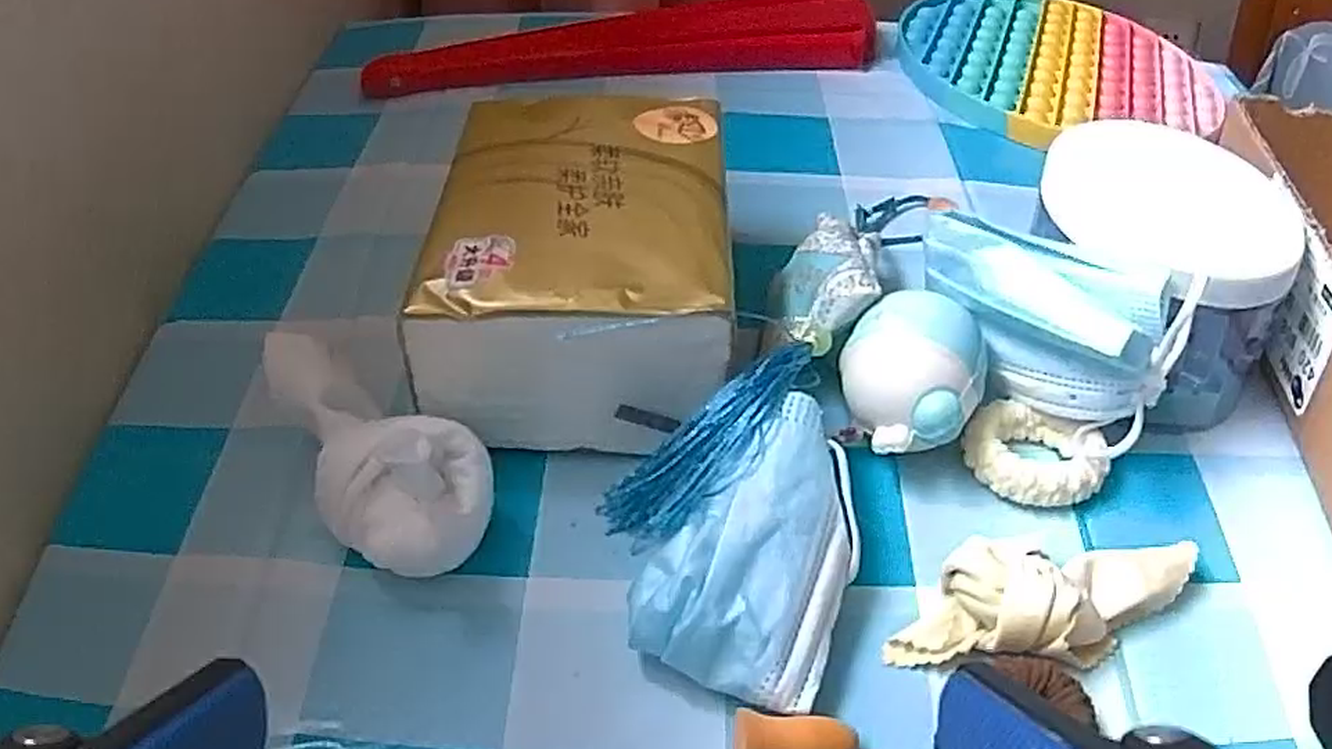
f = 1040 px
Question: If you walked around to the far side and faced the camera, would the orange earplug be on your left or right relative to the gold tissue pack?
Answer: left

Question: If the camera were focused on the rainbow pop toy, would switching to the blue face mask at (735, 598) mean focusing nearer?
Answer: yes

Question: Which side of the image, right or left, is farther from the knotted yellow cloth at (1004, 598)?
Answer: left

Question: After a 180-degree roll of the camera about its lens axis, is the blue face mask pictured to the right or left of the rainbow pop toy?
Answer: right

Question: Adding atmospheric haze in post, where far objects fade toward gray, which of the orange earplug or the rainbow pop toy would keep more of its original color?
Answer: the orange earplug

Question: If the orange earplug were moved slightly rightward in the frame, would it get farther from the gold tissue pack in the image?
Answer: yes

